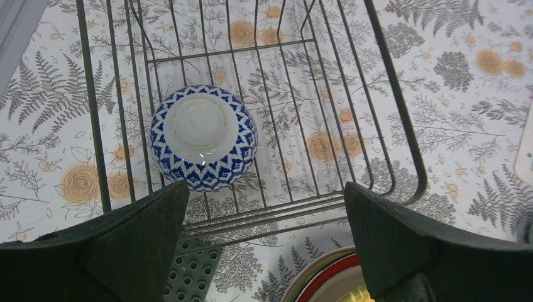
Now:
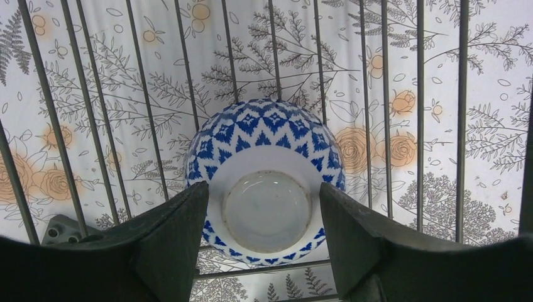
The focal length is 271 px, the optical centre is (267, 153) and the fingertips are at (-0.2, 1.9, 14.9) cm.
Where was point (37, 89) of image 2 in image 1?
[115, 123]
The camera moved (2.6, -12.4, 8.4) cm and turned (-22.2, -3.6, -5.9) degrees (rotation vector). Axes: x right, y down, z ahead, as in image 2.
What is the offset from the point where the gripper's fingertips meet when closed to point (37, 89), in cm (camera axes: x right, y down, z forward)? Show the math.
Same point in image 1: (115, 123)
Lens distortion: small
With the camera's turn undone = (115, 123) rotated by (22.2, 3.6, 5.9) degrees = (127, -8)
Disparity in y = -8 - 89 = -97 px
Pixels from centre = -8 - 153 = -161 px
Depth = (focal length * move down - pixels from centre * move ahead) / disparity = (271 * (-12.4) - (-161) * 8.4) / (-97) = (-3360.4 - (-1352.4)) / (-97) = -2008 / (-97) = 20.7 cm
Right of the camera: about -17.9 cm
Down from the camera: about -5.0 cm
From the fingertips = (right, down, depth) - fingertips = (-17.9, -5.0, 20.7) - (-0.2, 1.9, 14.9) = (-17.7, -6.9, 5.8) cm
Would closing now pinch that exact spot? no
